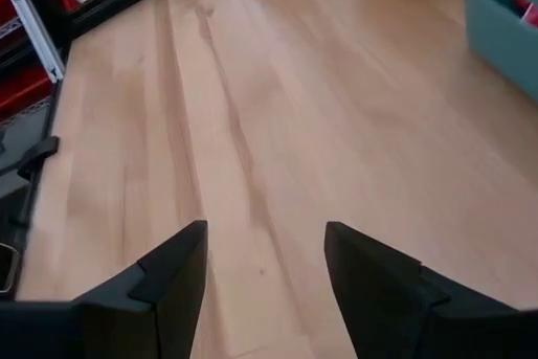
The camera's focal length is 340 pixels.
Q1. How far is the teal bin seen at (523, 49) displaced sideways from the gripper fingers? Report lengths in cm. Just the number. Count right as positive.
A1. +14.5

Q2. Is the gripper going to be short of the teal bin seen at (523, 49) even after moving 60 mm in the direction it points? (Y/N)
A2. Y.

